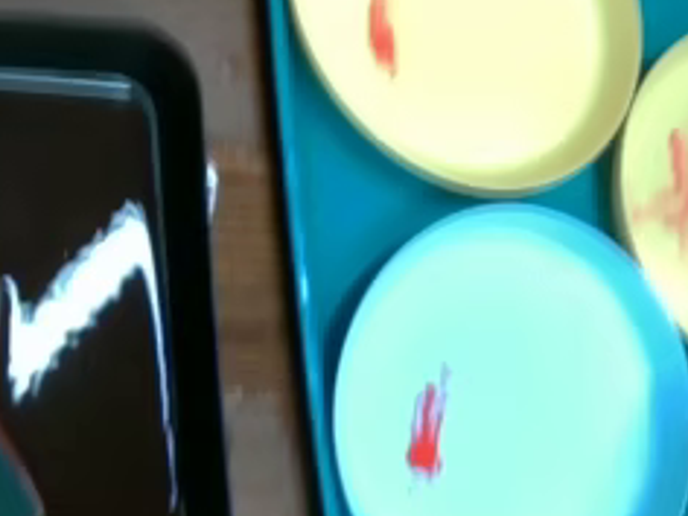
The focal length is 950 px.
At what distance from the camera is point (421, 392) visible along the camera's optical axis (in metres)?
0.409

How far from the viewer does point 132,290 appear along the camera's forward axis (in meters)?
0.366

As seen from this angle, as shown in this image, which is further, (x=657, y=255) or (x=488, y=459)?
(x=657, y=255)

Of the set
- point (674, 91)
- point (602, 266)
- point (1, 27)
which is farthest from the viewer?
point (674, 91)

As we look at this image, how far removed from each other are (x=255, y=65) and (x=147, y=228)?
89 mm

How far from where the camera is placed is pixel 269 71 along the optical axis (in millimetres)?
412

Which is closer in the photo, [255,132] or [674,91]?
[255,132]

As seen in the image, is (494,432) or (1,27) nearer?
(1,27)

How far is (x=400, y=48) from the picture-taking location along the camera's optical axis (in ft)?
1.424

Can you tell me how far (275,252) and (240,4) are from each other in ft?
0.356

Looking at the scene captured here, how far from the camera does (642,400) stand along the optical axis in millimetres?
458

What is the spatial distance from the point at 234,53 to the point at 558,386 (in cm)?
21.0

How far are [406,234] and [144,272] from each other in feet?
0.394

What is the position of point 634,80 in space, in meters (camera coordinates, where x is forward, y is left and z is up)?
(0.470, -0.142, 0.087)

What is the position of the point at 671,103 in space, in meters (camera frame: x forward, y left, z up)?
(0.489, -0.168, 0.079)

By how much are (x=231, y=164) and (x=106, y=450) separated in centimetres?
12.7

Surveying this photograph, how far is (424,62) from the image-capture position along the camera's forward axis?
1.439 ft

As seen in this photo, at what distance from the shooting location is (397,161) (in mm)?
416

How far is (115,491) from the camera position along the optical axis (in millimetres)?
349

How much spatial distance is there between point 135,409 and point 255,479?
57 mm

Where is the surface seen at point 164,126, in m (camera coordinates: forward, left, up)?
(0.380, 0.072, 0.052)

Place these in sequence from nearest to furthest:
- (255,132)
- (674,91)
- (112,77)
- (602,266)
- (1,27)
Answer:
(1,27) → (112,77) → (255,132) → (602,266) → (674,91)

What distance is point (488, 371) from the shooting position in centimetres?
42.6
